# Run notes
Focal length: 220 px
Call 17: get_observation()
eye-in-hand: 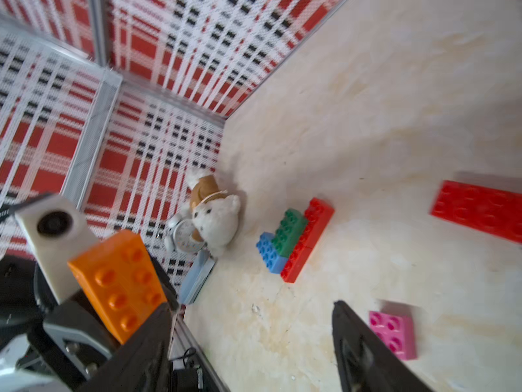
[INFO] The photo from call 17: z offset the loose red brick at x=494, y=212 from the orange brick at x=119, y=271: 2.5in
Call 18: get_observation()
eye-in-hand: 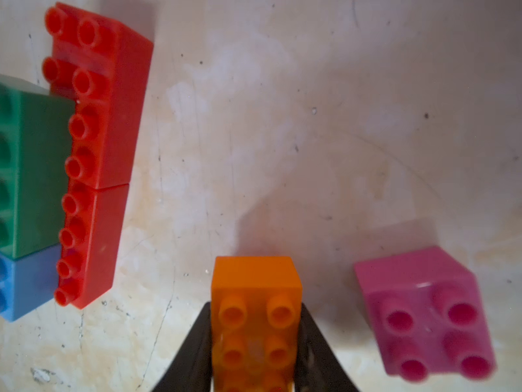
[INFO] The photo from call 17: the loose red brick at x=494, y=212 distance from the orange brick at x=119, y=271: 10.2in
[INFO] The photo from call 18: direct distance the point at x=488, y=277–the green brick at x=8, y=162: 7.3in
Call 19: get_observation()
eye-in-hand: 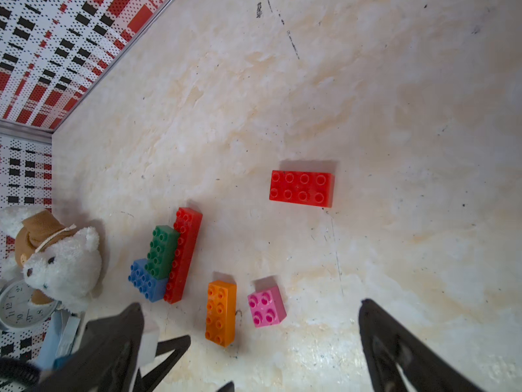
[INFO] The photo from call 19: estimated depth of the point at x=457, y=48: 7.8in
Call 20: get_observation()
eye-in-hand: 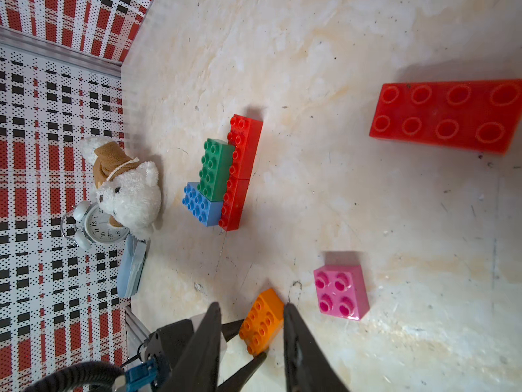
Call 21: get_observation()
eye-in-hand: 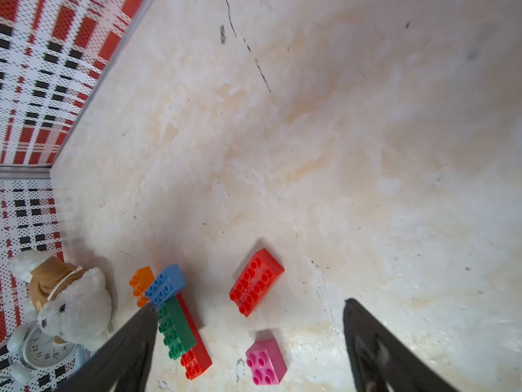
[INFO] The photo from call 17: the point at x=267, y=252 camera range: 14.1in
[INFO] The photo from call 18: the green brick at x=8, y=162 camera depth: 3.0in
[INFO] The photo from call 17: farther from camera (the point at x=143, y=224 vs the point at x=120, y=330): the point at x=143, y=224
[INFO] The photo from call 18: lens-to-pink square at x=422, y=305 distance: 3.0in
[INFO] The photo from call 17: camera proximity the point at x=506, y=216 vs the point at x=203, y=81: the point at x=506, y=216
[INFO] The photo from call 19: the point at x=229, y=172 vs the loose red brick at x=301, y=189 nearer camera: the loose red brick at x=301, y=189
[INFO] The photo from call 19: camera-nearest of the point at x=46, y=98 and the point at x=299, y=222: the point at x=299, y=222
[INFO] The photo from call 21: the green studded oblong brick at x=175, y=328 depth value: 11.0in
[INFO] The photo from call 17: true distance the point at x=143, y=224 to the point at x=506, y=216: 33.2in
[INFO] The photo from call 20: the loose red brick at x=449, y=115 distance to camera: 5.0in
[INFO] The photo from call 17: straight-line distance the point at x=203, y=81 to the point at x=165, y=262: 24.5in
